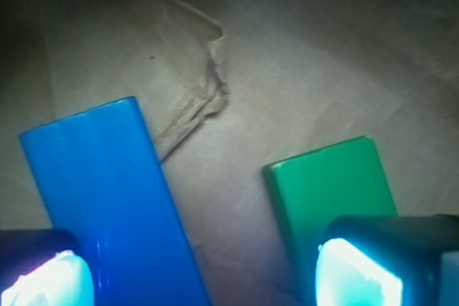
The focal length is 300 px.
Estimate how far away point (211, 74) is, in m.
0.094
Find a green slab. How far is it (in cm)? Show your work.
Pixel: (320, 185)
Endpoints: (284, 236), (393, 202)
Apparent size = sqrt((393 - 284)**2 + (236 - 202)**2) = 114 px
Real size ~ 3.1 cm
Distance from the camera = focal length * real size / apparent size = 300 * 3.1 / 114 = 8.2 cm
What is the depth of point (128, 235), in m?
0.074
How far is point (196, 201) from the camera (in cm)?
9.0
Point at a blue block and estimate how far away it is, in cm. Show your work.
Pixel: (92, 158)
Endpoints: (81, 241), (175, 206)
Apparent size = sqrt((175 - 81)**2 + (241 - 206)**2) = 100 px
Real size ~ 2.5 cm
Distance from the camera = focal length * real size / apparent size = 300 * 2.5 / 100 = 7.5 cm
